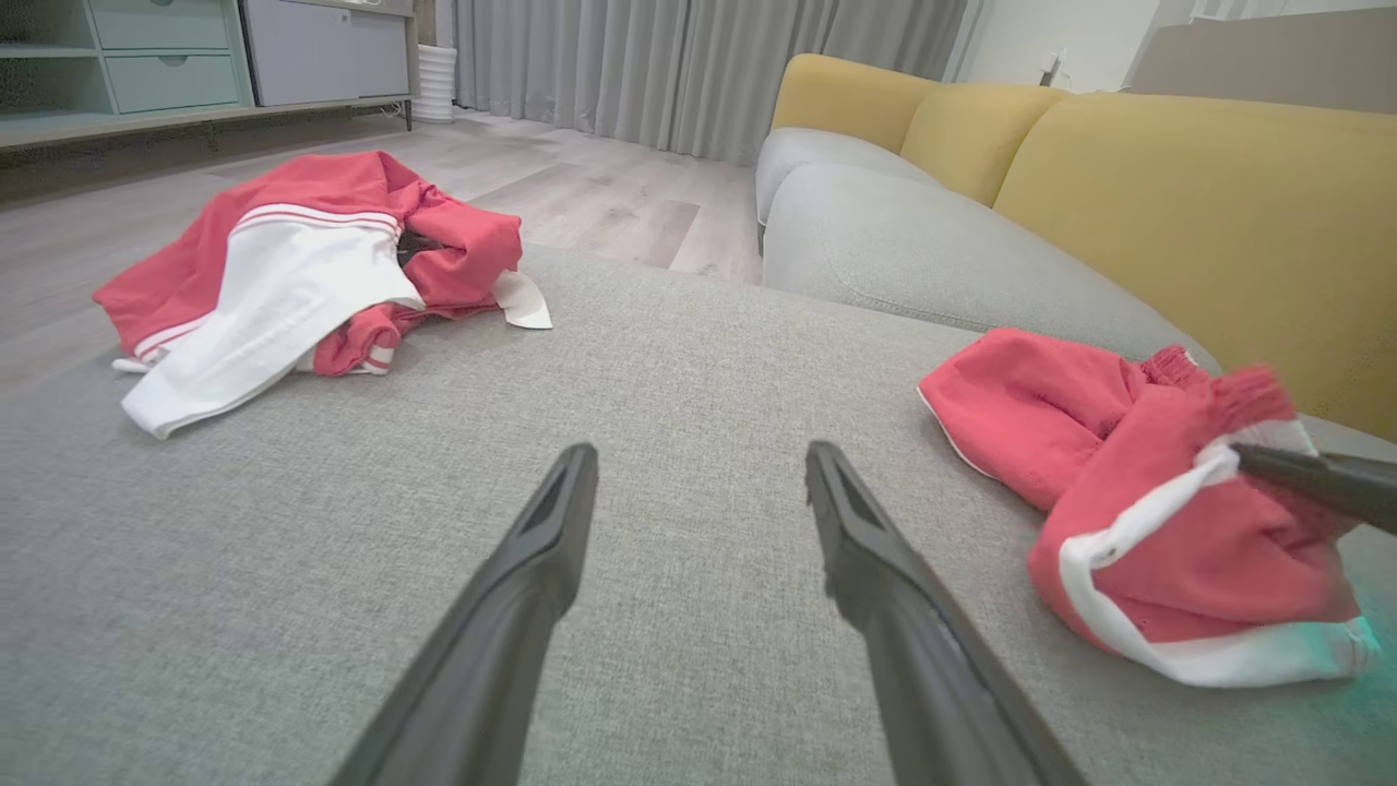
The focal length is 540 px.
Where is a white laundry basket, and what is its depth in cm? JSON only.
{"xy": [433, 56], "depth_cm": 260.8}
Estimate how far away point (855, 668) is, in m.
0.17
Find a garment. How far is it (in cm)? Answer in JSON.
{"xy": [1185, 569], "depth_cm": 18.3}
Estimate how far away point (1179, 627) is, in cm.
18.5
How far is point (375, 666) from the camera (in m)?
0.15
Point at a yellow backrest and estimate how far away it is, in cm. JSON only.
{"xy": [1219, 200], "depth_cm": 77.6}
